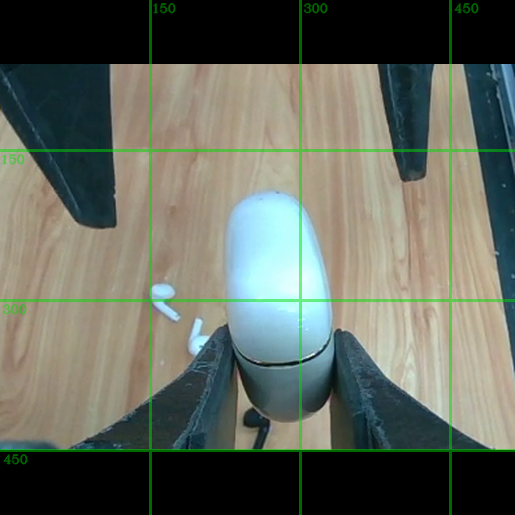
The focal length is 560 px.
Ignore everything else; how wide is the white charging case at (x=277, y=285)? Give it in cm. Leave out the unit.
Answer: 2.1
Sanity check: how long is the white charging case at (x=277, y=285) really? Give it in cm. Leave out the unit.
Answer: 5.3
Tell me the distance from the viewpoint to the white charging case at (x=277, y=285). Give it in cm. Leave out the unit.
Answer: 11.2
